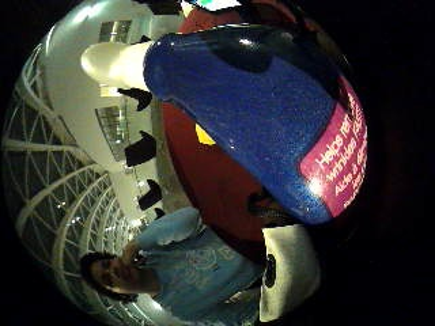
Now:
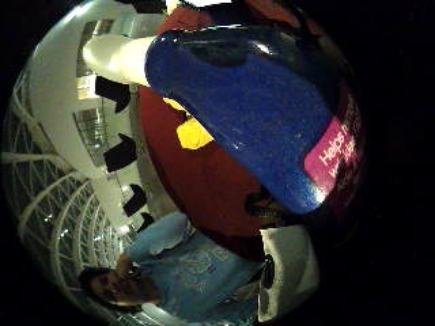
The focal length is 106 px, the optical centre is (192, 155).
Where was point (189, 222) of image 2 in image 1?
[200, 217]
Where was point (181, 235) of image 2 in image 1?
[191, 229]
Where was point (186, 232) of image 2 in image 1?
[197, 228]
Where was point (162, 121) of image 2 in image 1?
[182, 120]
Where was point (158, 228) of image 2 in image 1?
[170, 221]
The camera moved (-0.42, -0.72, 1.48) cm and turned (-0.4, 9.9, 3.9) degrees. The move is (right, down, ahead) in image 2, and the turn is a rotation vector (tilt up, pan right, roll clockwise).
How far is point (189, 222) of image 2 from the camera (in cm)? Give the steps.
Same point in image 1: (200, 217)
Lens distortion: too large to triangulate
Estimated depth ≈ 36.8 cm
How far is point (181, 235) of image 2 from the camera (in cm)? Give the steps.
Same point in image 1: (191, 229)
Lens distortion: too large to triangulate
Estimated depth ≈ 31.7 cm
